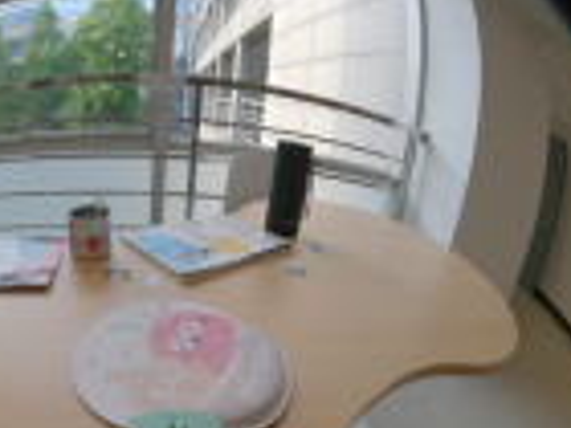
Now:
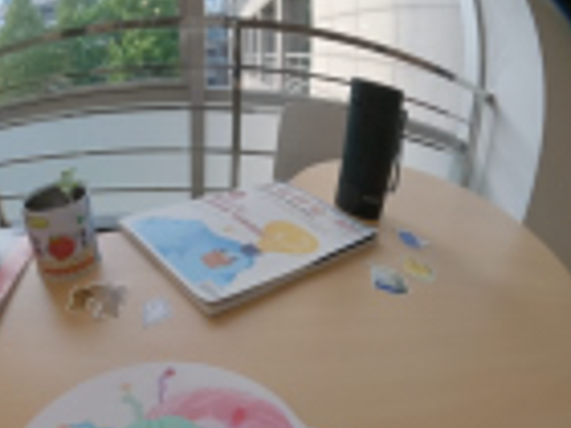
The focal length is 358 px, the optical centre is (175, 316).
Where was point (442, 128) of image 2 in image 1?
[378, 168]
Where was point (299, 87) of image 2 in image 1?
[251, 138]
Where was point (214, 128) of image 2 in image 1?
[172, 174]
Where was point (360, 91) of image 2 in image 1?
[283, 149]
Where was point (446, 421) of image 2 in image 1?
[331, 332]
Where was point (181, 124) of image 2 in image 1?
[144, 170]
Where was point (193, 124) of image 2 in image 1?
[155, 171]
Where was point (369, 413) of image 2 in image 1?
[278, 324]
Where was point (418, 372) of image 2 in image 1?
[311, 310]
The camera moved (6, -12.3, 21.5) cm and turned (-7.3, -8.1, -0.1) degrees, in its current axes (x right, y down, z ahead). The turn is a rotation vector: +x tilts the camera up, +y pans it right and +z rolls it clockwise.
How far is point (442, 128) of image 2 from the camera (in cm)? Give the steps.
In image 1: (378, 168)
Lens distortion: too large to triangulate
Depth by eye ≈ 128.3 cm
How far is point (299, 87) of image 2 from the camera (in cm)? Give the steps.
In image 1: (251, 138)
Lens distortion: too large to triangulate
Depth by eye ≈ 131.7 cm
